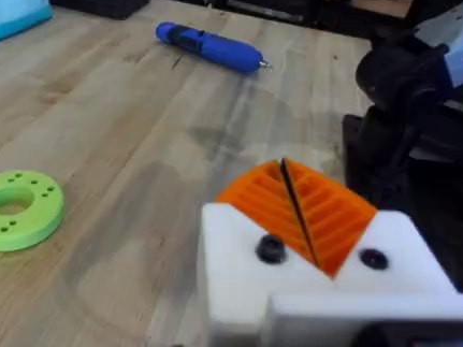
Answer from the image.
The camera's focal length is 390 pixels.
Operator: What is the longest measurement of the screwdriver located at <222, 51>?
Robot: That's around 21.2cm.
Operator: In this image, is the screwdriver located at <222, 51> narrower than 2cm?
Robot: no
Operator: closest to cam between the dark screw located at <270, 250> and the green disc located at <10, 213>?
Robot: It's the dark screw.
